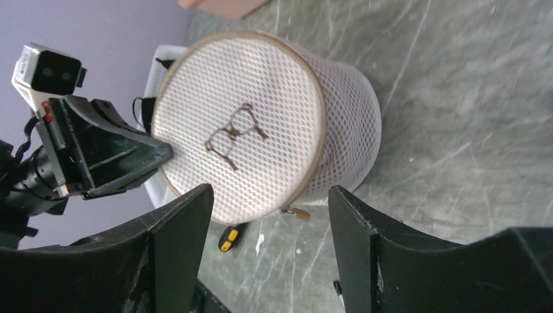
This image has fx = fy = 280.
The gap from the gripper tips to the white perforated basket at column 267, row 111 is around 9 centimetres.
